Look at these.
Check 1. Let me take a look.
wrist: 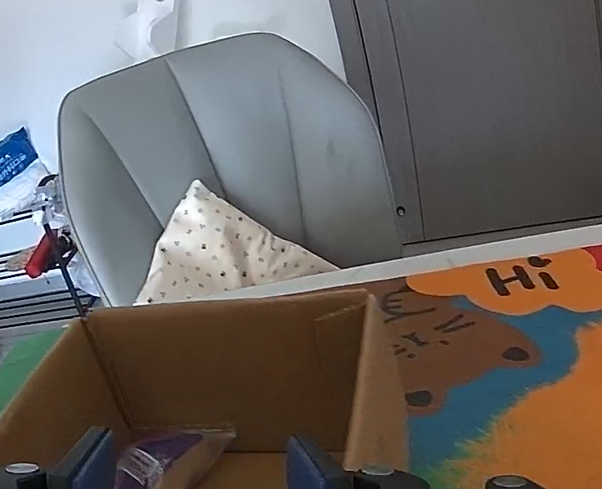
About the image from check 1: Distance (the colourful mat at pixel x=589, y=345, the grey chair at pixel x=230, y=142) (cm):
63.9
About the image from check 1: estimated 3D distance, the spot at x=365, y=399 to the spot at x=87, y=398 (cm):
15.6
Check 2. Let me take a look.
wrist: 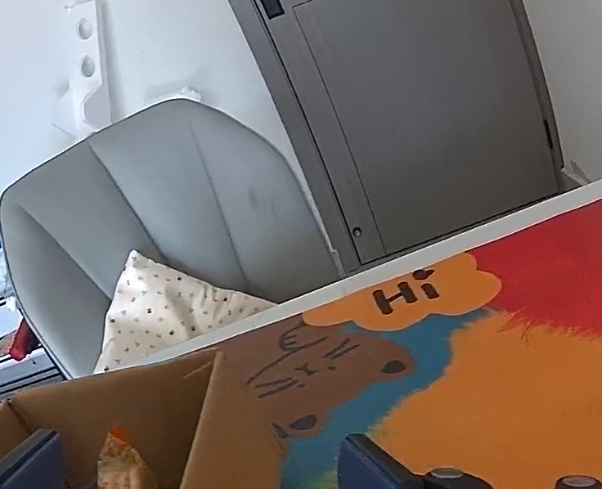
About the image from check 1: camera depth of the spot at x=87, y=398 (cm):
28.8
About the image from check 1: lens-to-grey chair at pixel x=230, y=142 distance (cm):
88.6
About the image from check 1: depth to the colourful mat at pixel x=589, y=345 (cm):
35.6
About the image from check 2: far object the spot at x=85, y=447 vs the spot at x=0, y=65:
spot at x=0, y=65
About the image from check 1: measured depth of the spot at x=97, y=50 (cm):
177.3
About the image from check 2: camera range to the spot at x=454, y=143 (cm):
194.8
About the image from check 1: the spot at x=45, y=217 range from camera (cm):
171.1
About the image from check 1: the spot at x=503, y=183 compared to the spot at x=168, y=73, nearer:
spot at x=168, y=73
